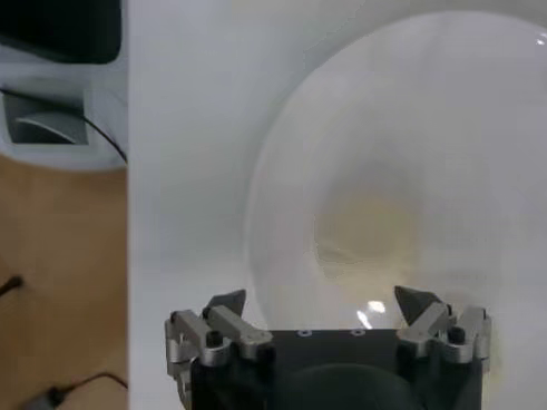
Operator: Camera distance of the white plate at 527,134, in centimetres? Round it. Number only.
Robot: 26
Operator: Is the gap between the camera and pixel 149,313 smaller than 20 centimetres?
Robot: Nope
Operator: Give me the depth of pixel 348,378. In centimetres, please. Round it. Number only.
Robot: 13
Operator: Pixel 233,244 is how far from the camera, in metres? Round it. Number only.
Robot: 0.29
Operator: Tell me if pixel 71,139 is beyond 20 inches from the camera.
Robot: Yep
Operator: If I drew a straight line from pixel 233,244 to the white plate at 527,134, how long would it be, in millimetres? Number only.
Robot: 242
